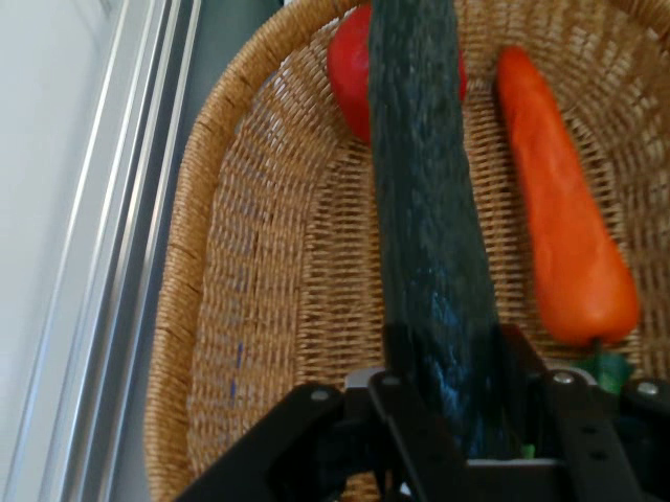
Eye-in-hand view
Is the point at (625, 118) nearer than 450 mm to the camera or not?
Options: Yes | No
Yes
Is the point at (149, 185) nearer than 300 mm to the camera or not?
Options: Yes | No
No
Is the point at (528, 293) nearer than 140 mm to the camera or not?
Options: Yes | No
No
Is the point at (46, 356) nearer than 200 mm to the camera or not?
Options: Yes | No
No
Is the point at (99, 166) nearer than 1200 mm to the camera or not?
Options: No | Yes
Yes
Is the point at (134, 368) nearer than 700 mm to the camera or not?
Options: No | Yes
Yes
